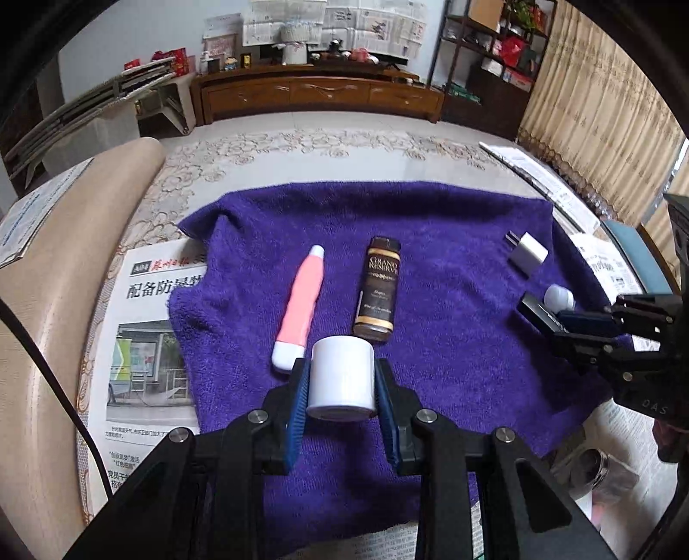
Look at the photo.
<question>The point at (218, 135) vs the point at (442, 105): is the first one nearer the camera?
[A] Yes
[B] No</question>
<answer>[A] Yes</answer>
<question>Please compare the point at (364, 465) and the point at (283, 341) and say which is nearer to the camera.
[A] the point at (283, 341)
[B] the point at (364, 465)</question>
<answer>[B] the point at (364, 465)</answer>
<question>What is the depth value of the point at (137, 387)?
[A] 5.8 cm
[B] 26.0 cm
[C] 12.2 cm
[D] 2.7 cm</question>
<answer>[C] 12.2 cm</answer>
<question>Say the depth of the point at (447, 126).
[A] 171.3 cm
[B] 43.4 cm
[C] 340.3 cm
[D] 86.2 cm</question>
<answer>[A] 171.3 cm</answer>
<question>need distance the point at (364, 465) to the point at (218, 135)
[A] 1065.1 cm
[B] 317.4 cm
[C] 581.5 cm
[D] 173.3 cm</question>
<answer>[D] 173.3 cm</answer>
